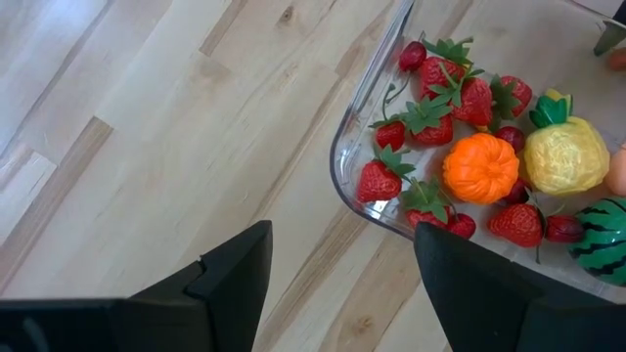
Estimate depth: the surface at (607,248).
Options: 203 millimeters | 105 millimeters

203 millimeters

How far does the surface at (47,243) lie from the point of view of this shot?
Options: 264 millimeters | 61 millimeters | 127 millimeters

264 millimeters

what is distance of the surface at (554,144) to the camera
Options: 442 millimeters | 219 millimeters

219 millimeters

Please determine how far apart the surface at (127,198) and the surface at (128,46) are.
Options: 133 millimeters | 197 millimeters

133 millimeters

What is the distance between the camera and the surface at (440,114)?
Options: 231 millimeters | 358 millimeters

231 millimeters

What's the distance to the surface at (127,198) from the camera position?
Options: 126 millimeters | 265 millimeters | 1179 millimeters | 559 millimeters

265 millimeters

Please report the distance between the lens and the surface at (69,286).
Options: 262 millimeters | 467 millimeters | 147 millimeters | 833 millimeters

262 millimeters

